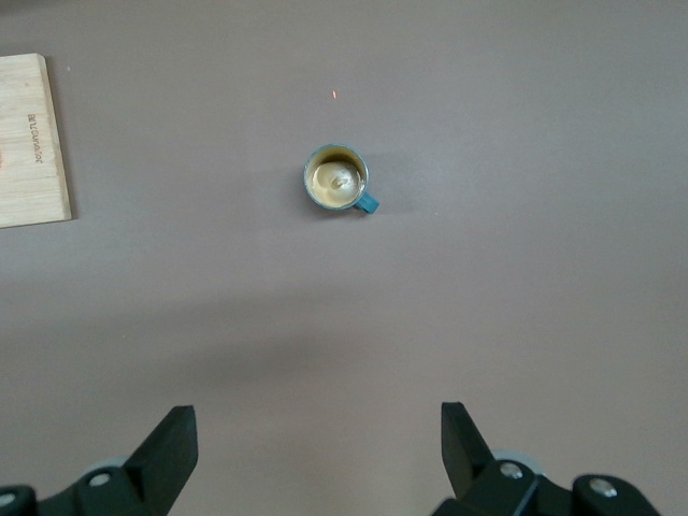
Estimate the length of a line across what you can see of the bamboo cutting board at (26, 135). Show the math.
True span ≈ 24.2 cm
Edges: (18, 56), (35, 223)
Span in pixels = √((35 − 18)² + (223 − 56)²) = 168 px
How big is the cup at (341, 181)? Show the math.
True span ≈ 9.2 cm
Edges: (341, 144), (341, 209)
Span in pixels = 209 − 144 = 65 px
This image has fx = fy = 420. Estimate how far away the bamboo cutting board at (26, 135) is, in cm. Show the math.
Depth = focal length × true span / span in pixels = 420 × 24.2 / 168 = 60.5 cm
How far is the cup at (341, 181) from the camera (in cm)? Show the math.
Depth = focal length × true span / span in pixels = 420 × 9.2 / 65 = 59.4 cm
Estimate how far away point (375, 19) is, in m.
0.603
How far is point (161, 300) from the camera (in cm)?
64.2
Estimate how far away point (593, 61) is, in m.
0.605
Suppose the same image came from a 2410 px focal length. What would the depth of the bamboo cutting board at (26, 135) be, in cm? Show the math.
Depth = focal length × true span / span in pixels = 2410 × 24.2 / 168 = 347.2 cm
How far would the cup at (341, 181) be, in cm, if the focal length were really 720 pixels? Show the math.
Depth = focal length × true span / span in pixels = 720 × 9.2 / 65 = 101.9 cm
